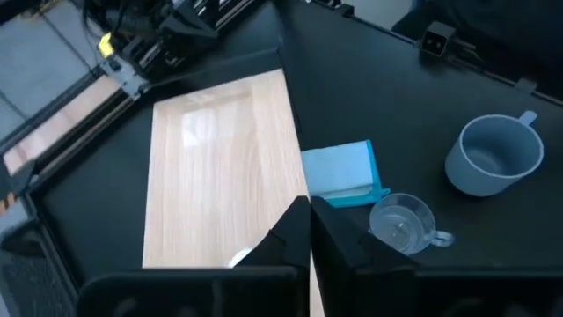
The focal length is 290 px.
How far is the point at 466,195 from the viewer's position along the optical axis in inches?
16.03

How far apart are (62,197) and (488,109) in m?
0.82

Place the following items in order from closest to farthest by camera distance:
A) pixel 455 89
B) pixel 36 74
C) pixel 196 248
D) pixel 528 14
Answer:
pixel 196 248, pixel 455 89, pixel 528 14, pixel 36 74

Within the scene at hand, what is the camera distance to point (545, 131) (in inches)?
16.46

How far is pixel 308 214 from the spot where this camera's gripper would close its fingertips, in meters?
0.02

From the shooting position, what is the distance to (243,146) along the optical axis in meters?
0.36

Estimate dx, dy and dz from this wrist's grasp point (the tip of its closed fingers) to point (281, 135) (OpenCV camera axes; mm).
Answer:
(-14, -52, 245)

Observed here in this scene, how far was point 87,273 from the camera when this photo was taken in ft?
1.63

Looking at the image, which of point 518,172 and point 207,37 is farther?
point 207,37

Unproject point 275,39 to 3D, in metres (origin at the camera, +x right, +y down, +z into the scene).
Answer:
(-0.019, -0.278, 0.647)

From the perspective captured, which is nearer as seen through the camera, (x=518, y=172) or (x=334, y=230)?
(x=334, y=230)

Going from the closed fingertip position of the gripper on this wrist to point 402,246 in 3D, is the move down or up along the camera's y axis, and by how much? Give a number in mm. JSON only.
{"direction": "down", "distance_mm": 89}

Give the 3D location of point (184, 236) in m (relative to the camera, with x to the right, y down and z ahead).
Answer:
(-0.113, 0.085, 0.321)

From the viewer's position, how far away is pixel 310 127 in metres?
0.52

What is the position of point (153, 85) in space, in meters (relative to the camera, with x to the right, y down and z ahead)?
(-0.196, -0.114, 0.427)

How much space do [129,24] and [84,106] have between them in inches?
14.06

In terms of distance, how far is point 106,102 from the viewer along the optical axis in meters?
0.66

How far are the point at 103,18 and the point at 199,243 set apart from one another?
0.41 meters

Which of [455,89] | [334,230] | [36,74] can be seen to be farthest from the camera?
[36,74]

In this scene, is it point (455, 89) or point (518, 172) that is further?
point (455, 89)

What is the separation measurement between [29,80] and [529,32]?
8.669ft

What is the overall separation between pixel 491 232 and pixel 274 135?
1.051 ft

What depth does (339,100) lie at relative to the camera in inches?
20.96

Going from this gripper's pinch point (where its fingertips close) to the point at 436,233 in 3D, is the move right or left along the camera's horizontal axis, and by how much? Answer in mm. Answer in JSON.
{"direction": "right", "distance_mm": 169}

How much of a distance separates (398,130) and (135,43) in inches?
17.15

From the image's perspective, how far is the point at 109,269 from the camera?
0.49 metres

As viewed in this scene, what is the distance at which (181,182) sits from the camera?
0.36 meters
